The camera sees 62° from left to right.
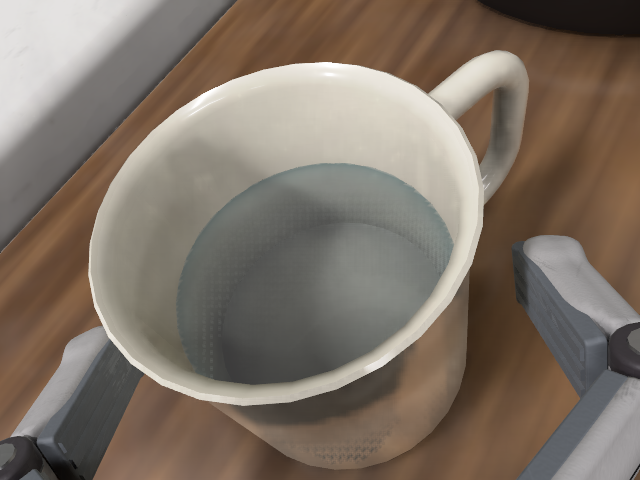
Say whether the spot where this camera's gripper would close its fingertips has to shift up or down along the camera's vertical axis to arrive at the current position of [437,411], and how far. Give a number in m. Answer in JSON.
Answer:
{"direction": "down", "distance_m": 0.029}

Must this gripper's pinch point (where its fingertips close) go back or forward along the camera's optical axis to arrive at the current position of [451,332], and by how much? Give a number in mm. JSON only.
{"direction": "back", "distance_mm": 18}

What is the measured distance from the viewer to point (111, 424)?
0.381 ft

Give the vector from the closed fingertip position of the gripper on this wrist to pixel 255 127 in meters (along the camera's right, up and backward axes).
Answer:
(-0.016, 0.045, -0.009)

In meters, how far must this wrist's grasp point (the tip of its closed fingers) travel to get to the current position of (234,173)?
0.04

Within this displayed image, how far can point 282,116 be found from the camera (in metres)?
0.14

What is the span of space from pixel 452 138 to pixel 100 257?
0.246ft

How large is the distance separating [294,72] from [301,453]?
0.09 metres

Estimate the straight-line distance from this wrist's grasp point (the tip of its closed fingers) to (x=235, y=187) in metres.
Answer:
0.04

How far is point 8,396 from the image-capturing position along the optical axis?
0.19 metres

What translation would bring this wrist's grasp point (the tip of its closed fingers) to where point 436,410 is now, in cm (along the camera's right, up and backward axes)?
(3.1, -2.8, -1.1)

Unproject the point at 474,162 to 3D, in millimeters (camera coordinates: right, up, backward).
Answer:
(29, 15, -101)

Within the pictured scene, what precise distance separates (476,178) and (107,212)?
0.08 meters

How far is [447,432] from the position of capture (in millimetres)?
153

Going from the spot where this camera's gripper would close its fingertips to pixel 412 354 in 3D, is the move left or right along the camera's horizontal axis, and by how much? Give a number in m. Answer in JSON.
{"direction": "right", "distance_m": 0.017}

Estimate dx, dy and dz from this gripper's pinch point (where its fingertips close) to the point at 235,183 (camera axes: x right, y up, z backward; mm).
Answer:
(-23, 32, -20)

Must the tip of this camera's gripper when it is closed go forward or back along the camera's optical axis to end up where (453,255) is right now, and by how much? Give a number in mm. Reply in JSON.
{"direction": "back", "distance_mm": 34}

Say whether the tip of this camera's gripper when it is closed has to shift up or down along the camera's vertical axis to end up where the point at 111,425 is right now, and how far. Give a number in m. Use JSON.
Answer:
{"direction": "down", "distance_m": 0.024}

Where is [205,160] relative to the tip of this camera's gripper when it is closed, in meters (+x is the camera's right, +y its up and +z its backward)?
(-0.028, 0.037, -0.008)

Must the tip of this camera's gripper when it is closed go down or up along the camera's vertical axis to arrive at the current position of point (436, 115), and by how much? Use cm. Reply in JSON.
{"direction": "up", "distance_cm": 4.2}
